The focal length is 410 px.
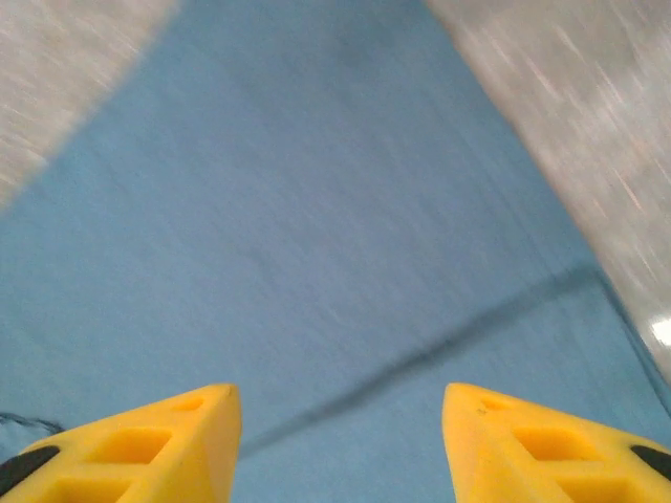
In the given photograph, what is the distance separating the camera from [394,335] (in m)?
0.214

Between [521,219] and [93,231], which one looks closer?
[521,219]

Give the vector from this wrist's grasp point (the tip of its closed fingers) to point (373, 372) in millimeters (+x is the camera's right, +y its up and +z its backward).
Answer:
(18, -33, -130)

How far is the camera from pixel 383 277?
20.9cm

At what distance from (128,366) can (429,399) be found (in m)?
0.207

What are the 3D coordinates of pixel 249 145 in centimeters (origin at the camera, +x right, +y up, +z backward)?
(-4.8, 5.5, -21.7)

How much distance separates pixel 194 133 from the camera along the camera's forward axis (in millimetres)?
226

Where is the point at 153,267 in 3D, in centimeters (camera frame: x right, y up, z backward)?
(-11.7, -1.2, -25.7)

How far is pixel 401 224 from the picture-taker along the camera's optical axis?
200 mm

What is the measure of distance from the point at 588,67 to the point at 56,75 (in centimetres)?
28.9

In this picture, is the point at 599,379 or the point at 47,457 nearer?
the point at 47,457

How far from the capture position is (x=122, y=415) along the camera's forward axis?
7.4 centimetres

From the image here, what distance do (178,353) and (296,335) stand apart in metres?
0.089

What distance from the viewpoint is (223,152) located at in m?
0.223

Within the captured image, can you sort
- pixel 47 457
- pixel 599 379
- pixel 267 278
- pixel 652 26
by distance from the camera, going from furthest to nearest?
pixel 267 278 > pixel 599 379 > pixel 652 26 > pixel 47 457

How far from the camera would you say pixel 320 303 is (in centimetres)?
22.4

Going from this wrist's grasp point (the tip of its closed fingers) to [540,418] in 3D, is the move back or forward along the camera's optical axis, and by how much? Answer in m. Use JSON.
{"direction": "back", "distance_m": 0.021}

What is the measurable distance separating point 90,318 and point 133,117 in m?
0.146

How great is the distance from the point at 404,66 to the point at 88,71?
0.188 metres

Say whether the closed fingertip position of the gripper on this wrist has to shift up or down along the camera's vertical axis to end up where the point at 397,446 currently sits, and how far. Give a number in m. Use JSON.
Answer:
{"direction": "down", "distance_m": 0.077}

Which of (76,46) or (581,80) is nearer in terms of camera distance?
(581,80)

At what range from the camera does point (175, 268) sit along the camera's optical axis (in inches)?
9.91

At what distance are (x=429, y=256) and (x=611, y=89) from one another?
0.100 m

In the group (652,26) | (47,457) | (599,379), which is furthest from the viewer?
(599,379)

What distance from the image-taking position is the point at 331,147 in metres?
0.202

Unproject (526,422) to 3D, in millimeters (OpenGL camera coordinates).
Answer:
(32, -30, -71)

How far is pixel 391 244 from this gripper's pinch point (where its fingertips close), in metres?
0.119
